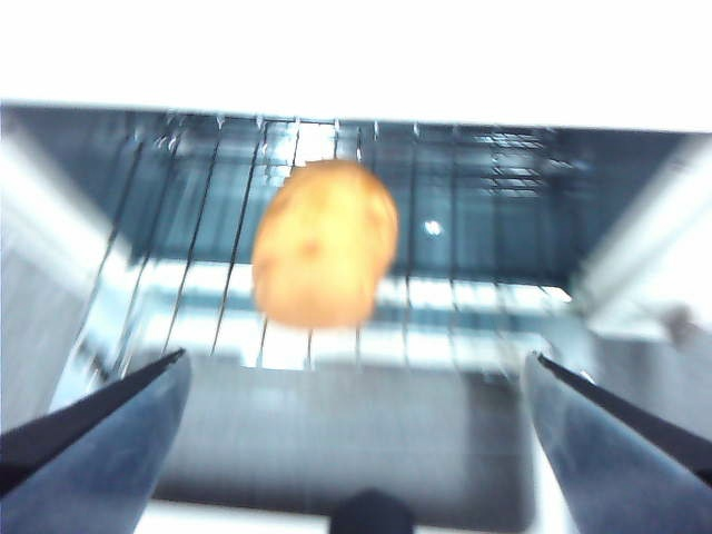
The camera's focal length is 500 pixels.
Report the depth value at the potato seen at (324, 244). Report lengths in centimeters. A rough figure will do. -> 20 centimeters
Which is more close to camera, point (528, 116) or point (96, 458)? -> point (96, 458)
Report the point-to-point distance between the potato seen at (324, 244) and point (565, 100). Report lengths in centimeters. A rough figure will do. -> 10 centimeters
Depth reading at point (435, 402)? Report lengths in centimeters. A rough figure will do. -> 30 centimeters
